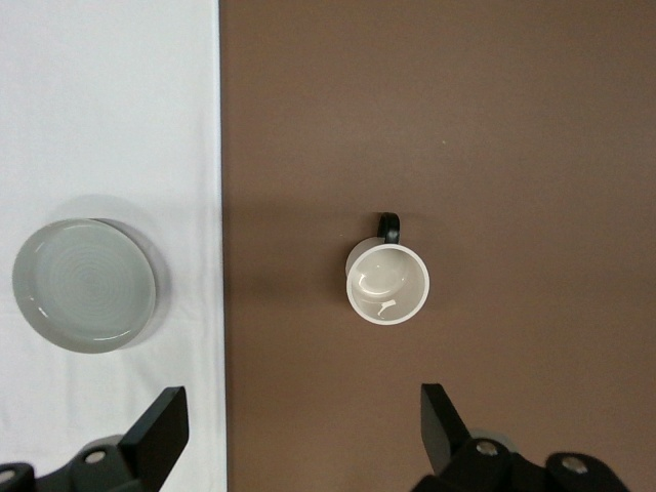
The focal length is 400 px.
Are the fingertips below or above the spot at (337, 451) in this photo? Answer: above
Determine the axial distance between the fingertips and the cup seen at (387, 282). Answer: about 372 mm
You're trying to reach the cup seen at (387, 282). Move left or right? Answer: right
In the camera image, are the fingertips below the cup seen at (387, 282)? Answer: yes
